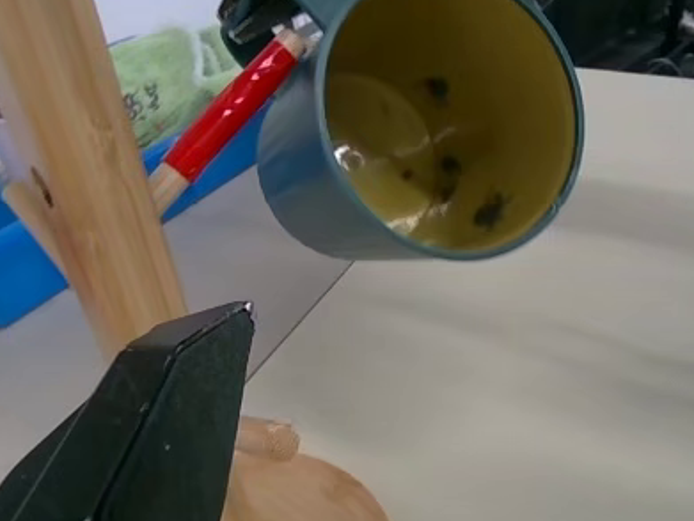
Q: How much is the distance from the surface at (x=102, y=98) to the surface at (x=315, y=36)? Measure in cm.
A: 6 centimetres
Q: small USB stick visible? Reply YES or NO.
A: NO
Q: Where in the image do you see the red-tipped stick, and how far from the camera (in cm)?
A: (x=231, y=112), 21 centimetres
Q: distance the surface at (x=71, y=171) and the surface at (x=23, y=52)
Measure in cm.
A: 3 centimetres
